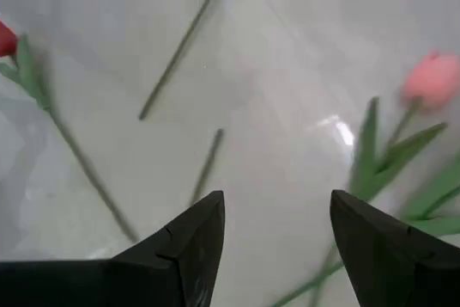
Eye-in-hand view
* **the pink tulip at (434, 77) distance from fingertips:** 7.0 in
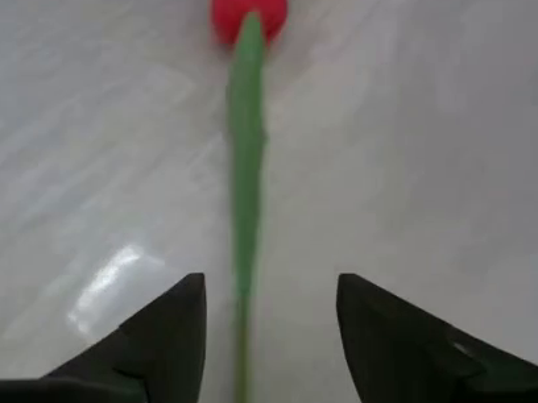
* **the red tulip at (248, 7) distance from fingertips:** 4.8 in
